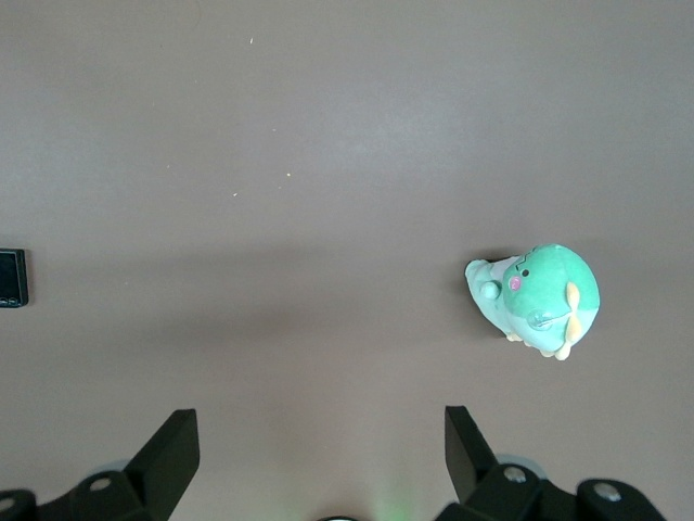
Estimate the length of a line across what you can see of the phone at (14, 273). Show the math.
Real size ≈ 8.5 cm
Endpoints: (14, 249), (14, 307)
Apparent size = 307 - 249 = 58 px
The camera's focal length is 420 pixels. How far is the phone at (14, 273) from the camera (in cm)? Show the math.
Distance = focal length * real size / apparent size = 420 * 8.5 / 58 = 61.6 cm
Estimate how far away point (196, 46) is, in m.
0.554
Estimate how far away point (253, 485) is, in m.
0.676
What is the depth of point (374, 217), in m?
0.604
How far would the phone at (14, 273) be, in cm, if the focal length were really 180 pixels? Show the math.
Distance = focal length * real size / apparent size = 180 * 8.5 / 58 = 26.4 cm
